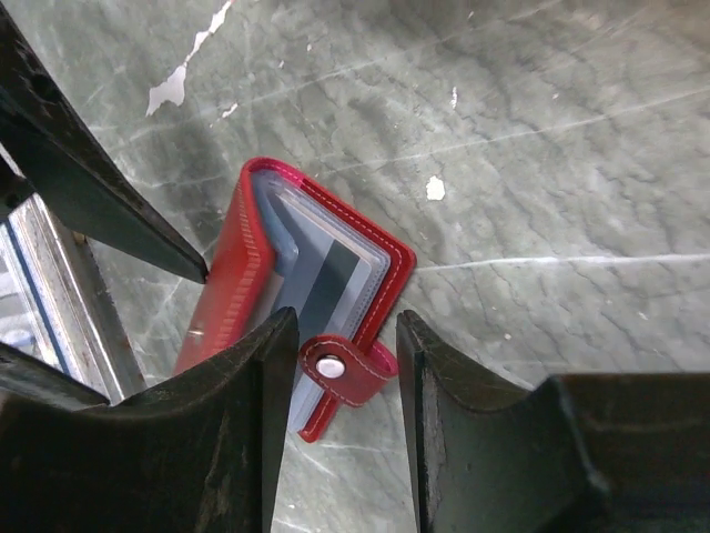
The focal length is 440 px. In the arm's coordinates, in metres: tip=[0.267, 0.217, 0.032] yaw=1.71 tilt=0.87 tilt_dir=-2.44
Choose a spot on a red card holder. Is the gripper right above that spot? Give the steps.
Red card holder: at (233, 297)
Where the gripper would land: (372, 304)
Gap right in the picture ≈ -0.029 m
Gap up in the picture ≈ 0.007 m
Picture right, in the arm's axes = (cos(yaw), sin(yaw)) = (cos(1.71), sin(1.71)) = (-0.139, 0.990)
Picture up, in the arm's axes = (-sin(yaw), cos(yaw)) = (-0.990, -0.139)
Move = gap right × picture right + gap up × picture up = -0.029 × (-0.139, 0.990) + 0.007 × (-0.990, -0.139) = (-0.003, -0.030) m
New position = tip + move = (0.267, 0.217) + (-0.003, -0.030) = (0.264, 0.187) m
Length of the move = √((-0.003)² + (-0.030)²) = 0.030 m
Lined up (within 0.02 m)? 0.030 ≥ 0.02, so no
